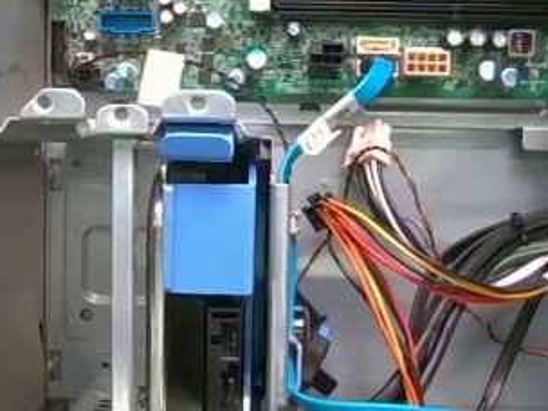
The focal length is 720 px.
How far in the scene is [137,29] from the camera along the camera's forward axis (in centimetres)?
29.9

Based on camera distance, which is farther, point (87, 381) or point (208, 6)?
point (87, 381)

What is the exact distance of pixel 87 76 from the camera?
0.299 meters

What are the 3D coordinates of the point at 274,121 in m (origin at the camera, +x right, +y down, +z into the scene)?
(0.000, -0.037, 0.311)

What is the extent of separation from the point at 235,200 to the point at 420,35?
0.168 metres

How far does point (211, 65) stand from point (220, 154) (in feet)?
0.491

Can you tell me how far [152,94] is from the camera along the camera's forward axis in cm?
24.9

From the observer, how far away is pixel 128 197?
0.171 meters

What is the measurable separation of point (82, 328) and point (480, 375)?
0.599 ft

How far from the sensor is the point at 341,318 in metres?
0.327

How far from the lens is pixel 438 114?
31.9 cm

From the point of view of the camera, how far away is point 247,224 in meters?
0.170

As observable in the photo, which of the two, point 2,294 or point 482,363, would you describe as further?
point 482,363

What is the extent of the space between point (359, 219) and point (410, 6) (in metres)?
0.100

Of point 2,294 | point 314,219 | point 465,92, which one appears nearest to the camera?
point 2,294

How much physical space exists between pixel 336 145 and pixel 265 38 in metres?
0.057

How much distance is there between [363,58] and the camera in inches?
11.93

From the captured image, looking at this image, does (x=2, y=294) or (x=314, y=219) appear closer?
(x=2, y=294)

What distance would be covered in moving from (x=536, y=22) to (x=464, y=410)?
173mm

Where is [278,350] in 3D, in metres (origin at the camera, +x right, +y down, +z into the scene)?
(0.001, 0.037, 0.182)

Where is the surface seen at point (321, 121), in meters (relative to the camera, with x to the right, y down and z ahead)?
(0.017, -0.030, 0.257)

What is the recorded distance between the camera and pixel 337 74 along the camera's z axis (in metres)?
0.305

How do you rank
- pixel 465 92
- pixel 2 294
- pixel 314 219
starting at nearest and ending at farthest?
pixel 2 294
pixel 314 219
pixel 465 92
